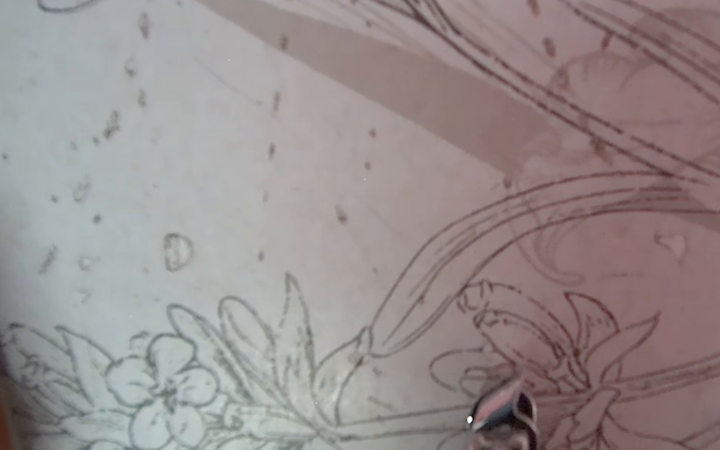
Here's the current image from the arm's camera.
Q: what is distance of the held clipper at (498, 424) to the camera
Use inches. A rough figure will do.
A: It's roughly 4 in from the lens.
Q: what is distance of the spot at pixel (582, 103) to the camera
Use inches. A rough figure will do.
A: It's roughly 3 in from the lens.
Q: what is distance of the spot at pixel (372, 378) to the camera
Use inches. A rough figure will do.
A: It's roughly 4 in from the lens.
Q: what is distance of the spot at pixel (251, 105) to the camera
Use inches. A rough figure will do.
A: It's roughly 4 in from the lens.
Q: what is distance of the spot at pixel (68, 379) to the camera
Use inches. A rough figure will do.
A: It's roughly 5 in from the lens.
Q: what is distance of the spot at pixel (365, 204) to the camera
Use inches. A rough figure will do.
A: It's roughly 4 in from the lens.
